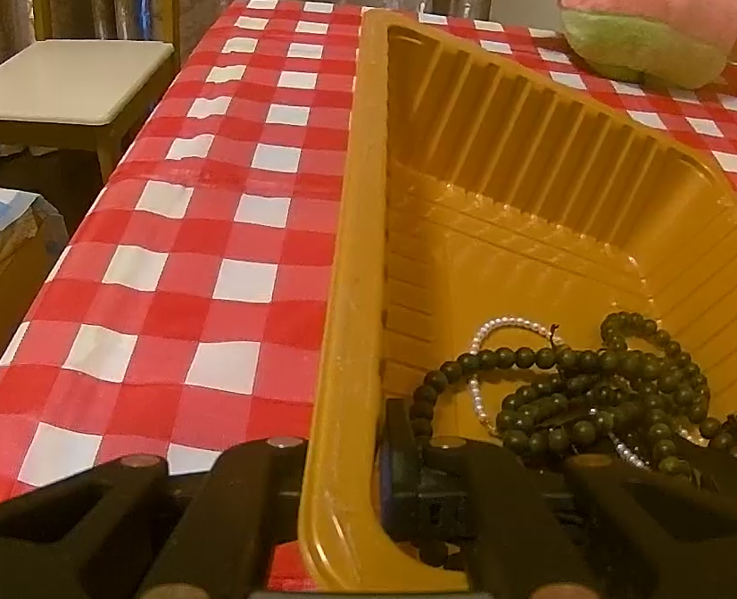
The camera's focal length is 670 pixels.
Q: Where in the image do you see the tabletop, and how far from the camera (in metres)?
A: (211, 254), 0.32 metres
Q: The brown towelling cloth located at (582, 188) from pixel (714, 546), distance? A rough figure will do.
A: I'd need a view that shows the brown towelling cloth, and this one doesn't.
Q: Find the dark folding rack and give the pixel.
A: I don't see any dark folding rack in this image.
